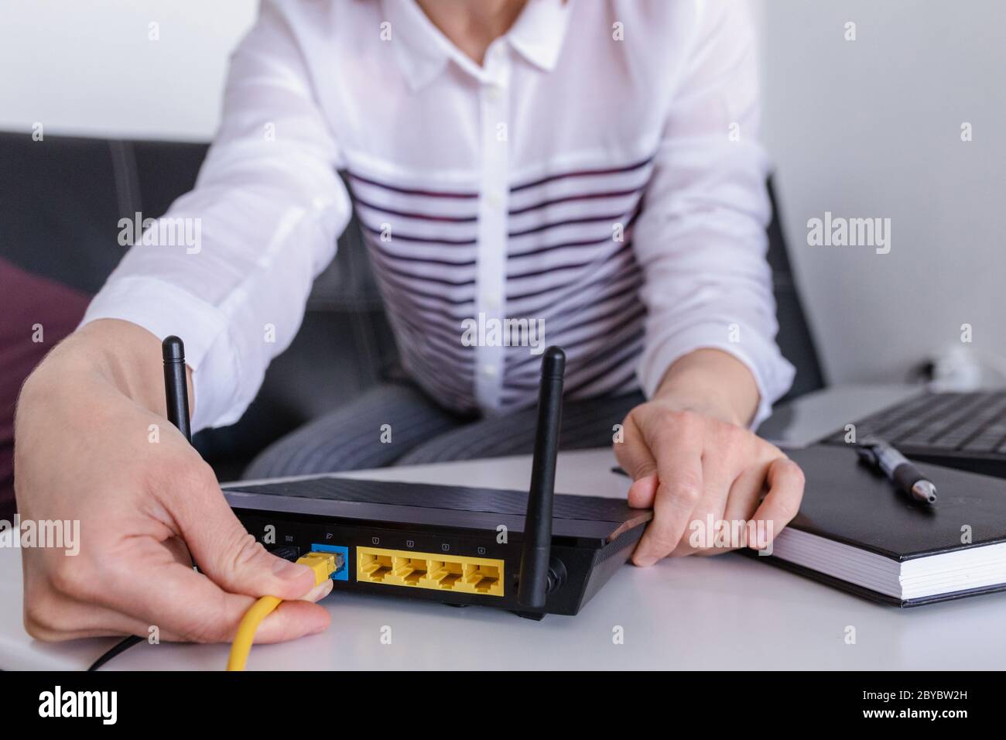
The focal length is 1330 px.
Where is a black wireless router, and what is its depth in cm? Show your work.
Position in the image: (455, 531)
Opposite edges: (237, 515), (636, 539)
Size in pixels = √((636 - 237)² + (539 - 515)²) = 400 px
Real size ≈ 17.8 cm
Distance = focal length × real size / size in pixels = 1330 × 17.8 / 400 = 59.2 cm
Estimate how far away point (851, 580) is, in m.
0.63
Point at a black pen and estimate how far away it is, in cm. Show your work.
Position in the image: (898, 469)
Opposite edges: (862, 441), (935, 499)
Size in pixels = √((935 - 862)² + (499 - 441)²) = 93 px
Real size ≈ 5.1 cm
Distance = focal length × real size / size in pixels = 1330 × 5.1 / 93 = 72.9 cm
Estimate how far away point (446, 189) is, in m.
1.04
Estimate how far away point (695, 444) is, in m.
0.68
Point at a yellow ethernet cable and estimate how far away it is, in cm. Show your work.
Position in the image: (271, 604)
Opposite edges: (227, 669), (328, 553)
Size in pixels = √((328 - 227)² + (669 - 553)²) = 154 px
Real size ≈ 6.4 cm
Distance = focal length × real size / size in pixels = 1330 × 6.4 / 154 = 55.3 cm
